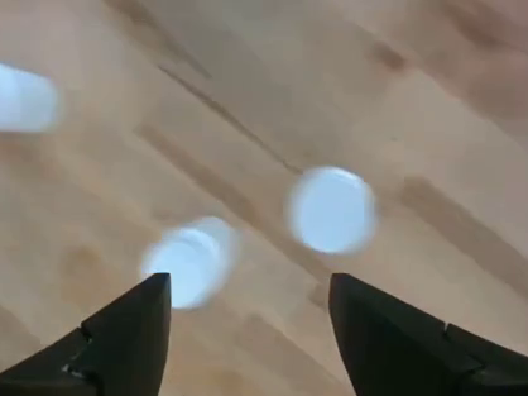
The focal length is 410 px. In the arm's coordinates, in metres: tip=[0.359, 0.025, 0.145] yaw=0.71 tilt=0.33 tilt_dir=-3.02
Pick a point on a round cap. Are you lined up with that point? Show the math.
Round cap: at (330, 210)
Spot straight below the gripper: (305, 212)
Gap right in the picture ≈ 0.016 m
Gap up in the picture ≈ 0.011 m
Picture right, in the arm's axes = (cos(yaw), sin(yaw)) = (cos(0.71), sin(0.71)) = (0.758, 0.652)
Picture up, in the arm's axes = (-sin(yaw), cos(yaw)) = (-0.652, 0.758)
Move = gap right × picture right + gap up × picture up = 0.016 × (0.758, 0.652) + 0.011 × (-0.652, 0.758) = (0.005, 0.019) m
Target = tip + move = (0.359, 0.025) + (0.005, 0.019) = (0.364, 0.044) m
Distance to move = √(0.005² + 0.019²) = 0.01965 m
Lined up (within 0.02 m)? 0.01965 < 0.02, so yes
